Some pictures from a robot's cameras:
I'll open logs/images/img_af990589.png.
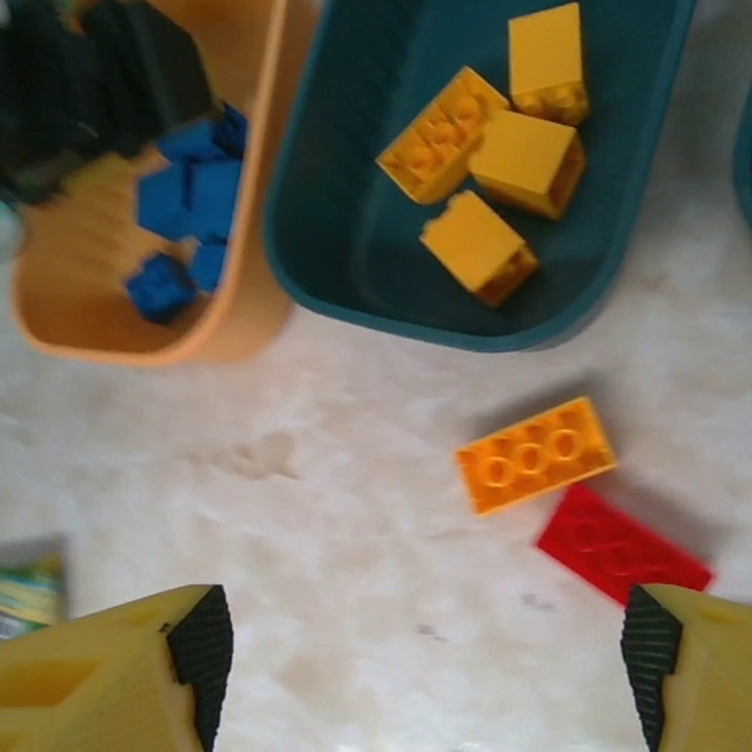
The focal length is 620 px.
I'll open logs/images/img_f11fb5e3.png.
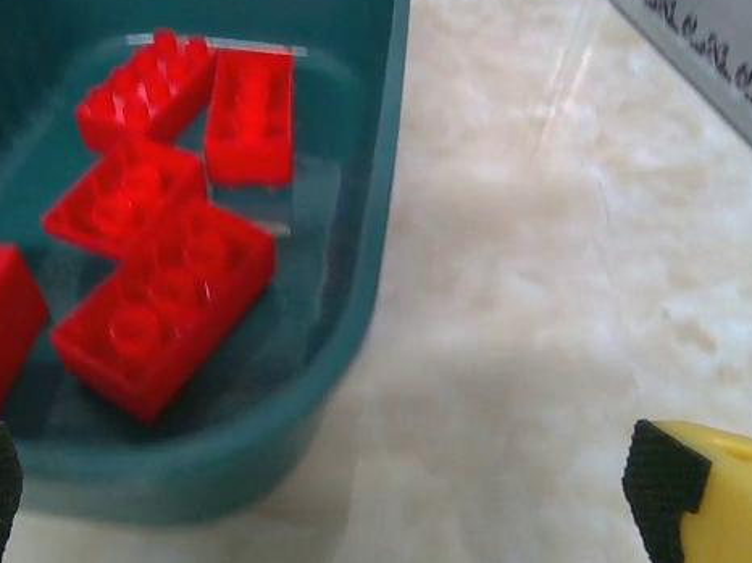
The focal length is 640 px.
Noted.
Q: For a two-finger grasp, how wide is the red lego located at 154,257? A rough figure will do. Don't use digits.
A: thirty-eight millimetres
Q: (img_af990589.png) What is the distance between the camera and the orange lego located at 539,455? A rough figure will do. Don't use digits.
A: two hundred sixty-seven millimetres
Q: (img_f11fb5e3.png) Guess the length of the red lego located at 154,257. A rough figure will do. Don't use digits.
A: sixty-six millimetres
